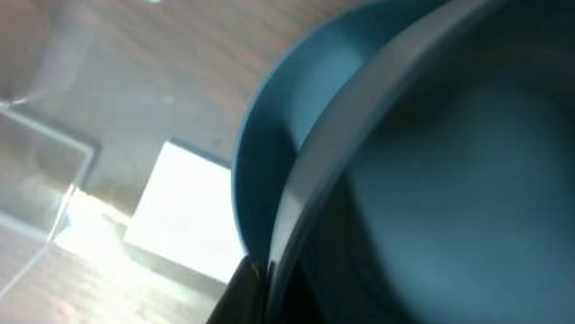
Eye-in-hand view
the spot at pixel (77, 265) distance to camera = 10.8 in
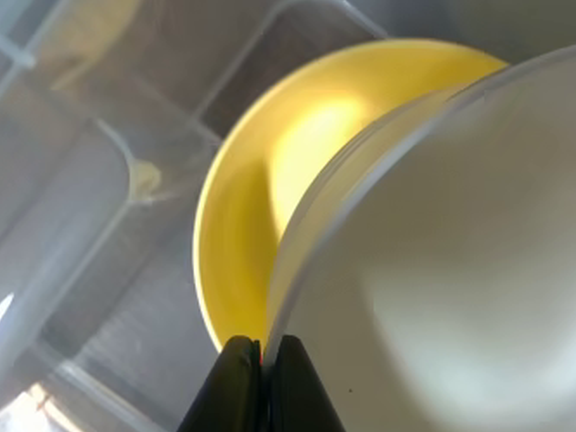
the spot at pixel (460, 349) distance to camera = 5.2 in
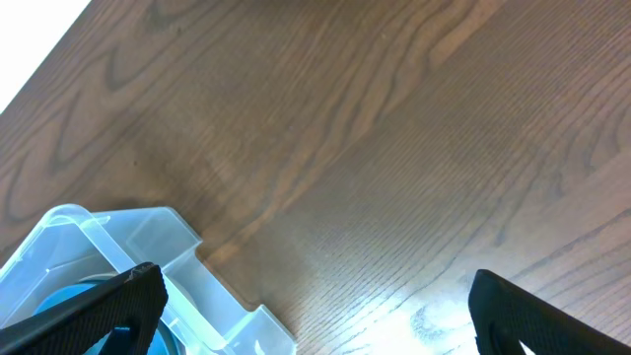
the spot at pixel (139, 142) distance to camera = 15.6 in
